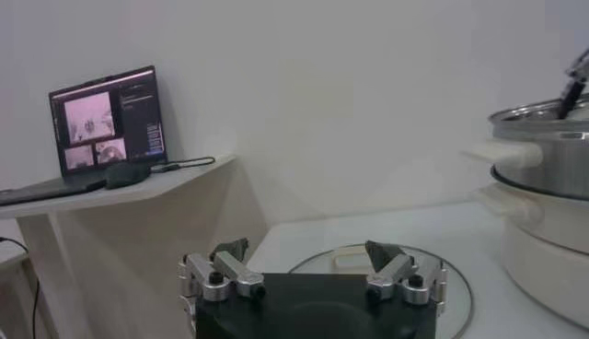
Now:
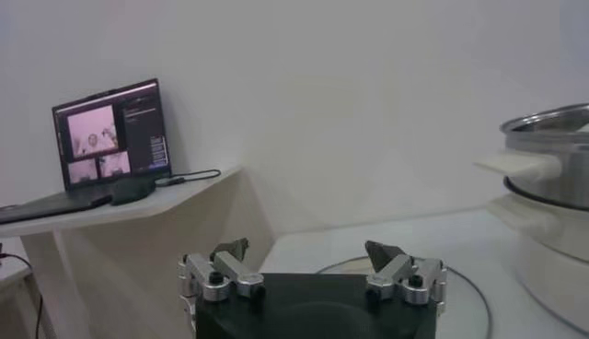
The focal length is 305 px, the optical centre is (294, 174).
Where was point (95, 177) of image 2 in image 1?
[91, 163]
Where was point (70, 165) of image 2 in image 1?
[66, 151]
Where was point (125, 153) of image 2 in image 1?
[121, 140]
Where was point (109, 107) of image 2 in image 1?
[106, 93]
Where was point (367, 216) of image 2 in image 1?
[360, 206]
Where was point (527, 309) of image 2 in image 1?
[509, 295]
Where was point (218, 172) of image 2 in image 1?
[213, 160]
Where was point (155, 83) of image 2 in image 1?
[152, 70]
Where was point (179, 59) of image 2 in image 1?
[176, 46]
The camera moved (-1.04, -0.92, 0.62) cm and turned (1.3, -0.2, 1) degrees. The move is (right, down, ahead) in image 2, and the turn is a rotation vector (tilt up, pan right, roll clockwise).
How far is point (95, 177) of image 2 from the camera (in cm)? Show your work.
In image 1: (91, 163)
Lens distortion: small
Without the rotation = (91, 163) rotated by (-1.3, 0.2, -1) degrees = (93, 173)
Parallax in y = 173 - 177 = -4 px, too small to triangulate
Depth by eye ~ 87.2 cm
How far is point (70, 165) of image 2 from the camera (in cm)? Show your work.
In image 1: (66, 151)
Lens distortion: small
Without the rotation = (66, 151) rotated by (-1.3, 0.2, -1) degrees = (68, 162)
Parallax in y = 162 - 165 = -3 px, too small to triangulate
Depth by eye ~ 90.0 cm
